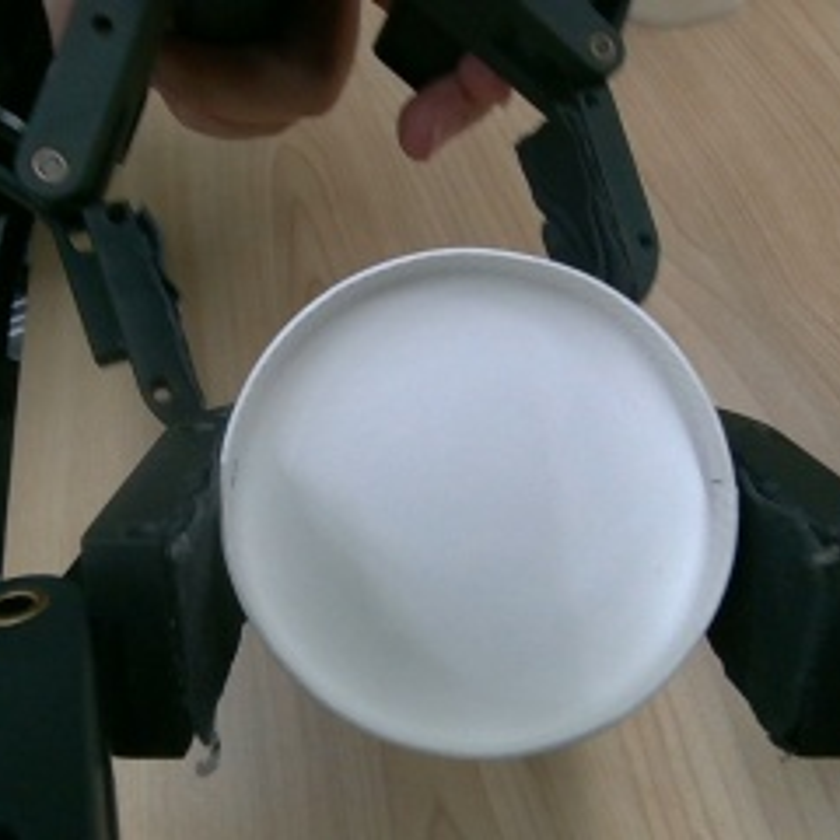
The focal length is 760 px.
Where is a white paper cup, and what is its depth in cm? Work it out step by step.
Pixel: (481, 495)
Opposite edges: (225, 502), (733, 502)
Span in the image = 733 - 225 = 508 px
Real span: about 5.3 cm
Depth = focal length * real span / span in the image = 760 * 5.3 / 508 = 7.9 cm
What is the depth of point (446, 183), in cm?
30.2
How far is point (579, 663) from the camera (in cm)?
7.7
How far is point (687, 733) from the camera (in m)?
0.180
